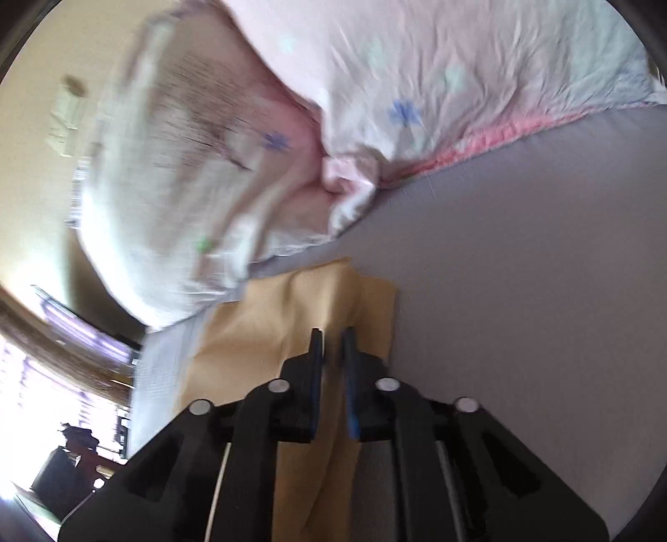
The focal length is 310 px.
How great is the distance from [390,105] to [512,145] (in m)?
0.135

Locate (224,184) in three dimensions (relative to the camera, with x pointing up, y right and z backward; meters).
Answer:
(0.095, -0.107, -0.246)

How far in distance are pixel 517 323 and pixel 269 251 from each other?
253mm

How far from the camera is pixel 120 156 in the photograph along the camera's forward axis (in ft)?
0.708

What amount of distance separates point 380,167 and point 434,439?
9.52 inches

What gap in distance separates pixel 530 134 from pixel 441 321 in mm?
212

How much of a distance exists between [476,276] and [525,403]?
95 mm

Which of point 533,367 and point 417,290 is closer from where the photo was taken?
point 533,367

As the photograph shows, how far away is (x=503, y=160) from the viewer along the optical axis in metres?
0.194

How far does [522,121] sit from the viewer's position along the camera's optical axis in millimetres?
166

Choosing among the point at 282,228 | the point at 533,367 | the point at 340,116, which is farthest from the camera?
the point at 282,228

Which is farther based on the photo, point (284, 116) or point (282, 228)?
point (282, 228)

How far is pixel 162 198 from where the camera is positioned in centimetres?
24.8

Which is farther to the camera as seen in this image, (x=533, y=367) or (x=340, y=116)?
(x=340, y=116)

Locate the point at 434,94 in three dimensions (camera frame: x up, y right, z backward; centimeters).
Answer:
(14.2, 8.2, -15.8)

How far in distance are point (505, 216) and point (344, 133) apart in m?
0.158

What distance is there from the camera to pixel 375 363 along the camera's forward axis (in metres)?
0.083

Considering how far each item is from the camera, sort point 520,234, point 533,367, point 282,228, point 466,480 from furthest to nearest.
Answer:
point 282,228 > point 520,234 > point 533,367 > point 466,480

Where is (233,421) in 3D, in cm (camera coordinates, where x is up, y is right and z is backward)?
(-3.9, -2.6, -6.0)

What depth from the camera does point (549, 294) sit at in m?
0.126

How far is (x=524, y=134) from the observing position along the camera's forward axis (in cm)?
18.0

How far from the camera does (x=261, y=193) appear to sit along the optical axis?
0.255 metres

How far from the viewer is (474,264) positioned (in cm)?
17.4
